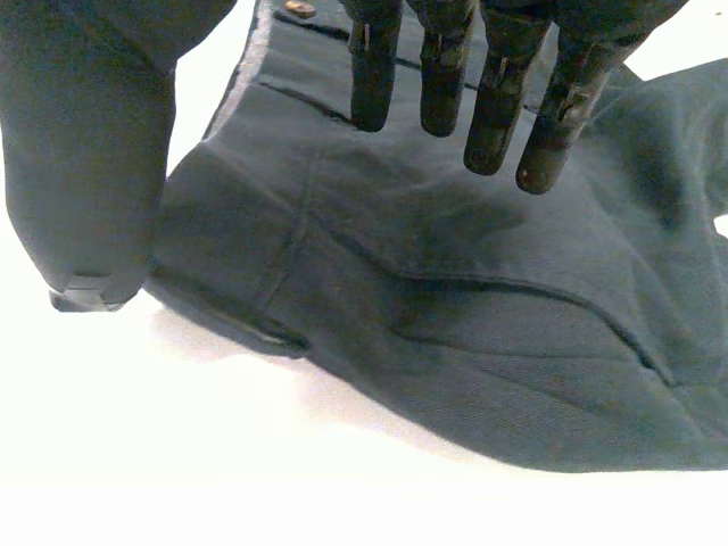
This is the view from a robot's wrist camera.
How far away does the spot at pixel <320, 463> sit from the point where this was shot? Looks like 8.7 in.
